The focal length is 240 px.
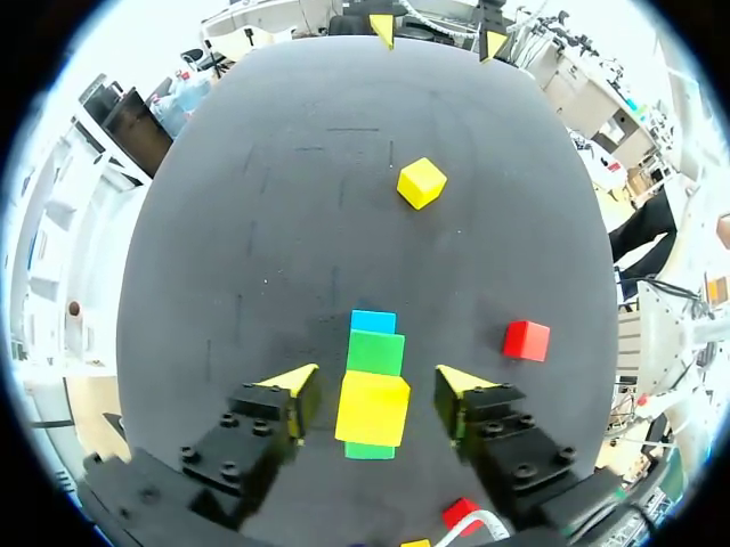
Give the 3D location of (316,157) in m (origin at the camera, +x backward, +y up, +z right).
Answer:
(-0.228, 0.129, -0.064)

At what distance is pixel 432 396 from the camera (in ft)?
0.593

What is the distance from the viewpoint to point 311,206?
0.702ft

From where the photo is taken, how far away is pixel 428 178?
19.2cm

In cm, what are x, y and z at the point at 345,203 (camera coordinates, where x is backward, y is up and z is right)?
(-21.6, 7.1, -2.9)

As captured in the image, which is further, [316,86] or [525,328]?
[316,86]

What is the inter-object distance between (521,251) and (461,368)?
13.5cm

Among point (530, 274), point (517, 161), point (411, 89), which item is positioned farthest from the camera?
point (411, 89)

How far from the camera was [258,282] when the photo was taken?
195 millimetres

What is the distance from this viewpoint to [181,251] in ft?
0.647

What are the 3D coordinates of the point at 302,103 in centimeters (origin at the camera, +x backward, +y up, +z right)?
(-25.2, 23.9, -10.0)

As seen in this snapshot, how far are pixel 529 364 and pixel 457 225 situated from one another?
15.6 cm

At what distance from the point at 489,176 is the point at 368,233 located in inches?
6.26

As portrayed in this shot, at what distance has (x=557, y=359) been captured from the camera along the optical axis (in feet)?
0.628

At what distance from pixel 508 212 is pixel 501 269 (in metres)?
0.069

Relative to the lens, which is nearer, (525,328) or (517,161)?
(525,328)

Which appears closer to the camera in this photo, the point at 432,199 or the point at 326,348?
the point at 326,348

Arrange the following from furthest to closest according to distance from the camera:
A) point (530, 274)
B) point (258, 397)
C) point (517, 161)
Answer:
1. point (517, 161)
2. point (530, 274)
3. point (258, 397)

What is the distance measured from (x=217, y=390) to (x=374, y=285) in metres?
0.179

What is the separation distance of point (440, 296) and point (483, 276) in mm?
47

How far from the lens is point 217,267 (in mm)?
196

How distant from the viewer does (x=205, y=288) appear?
19.0cm

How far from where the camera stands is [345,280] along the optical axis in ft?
0.655
